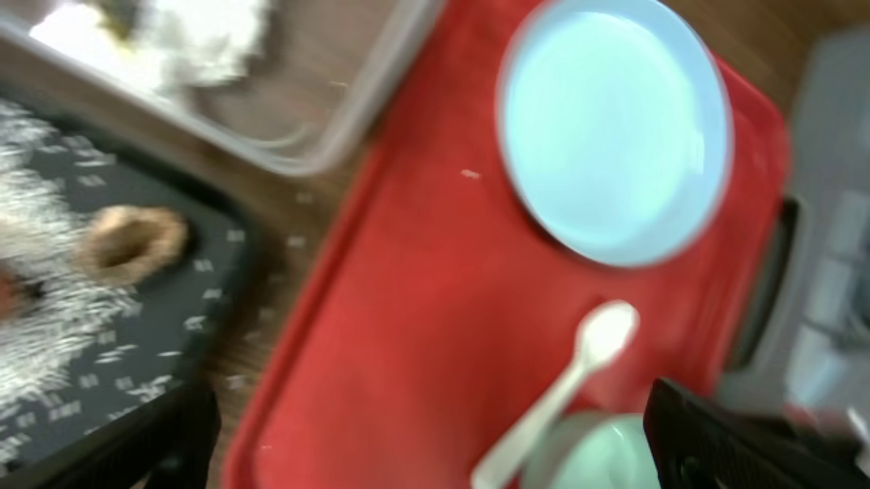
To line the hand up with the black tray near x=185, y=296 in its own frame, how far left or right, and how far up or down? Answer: left by 13.0 cm / down by 5.3 cm
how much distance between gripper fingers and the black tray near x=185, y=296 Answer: 18.6 cm
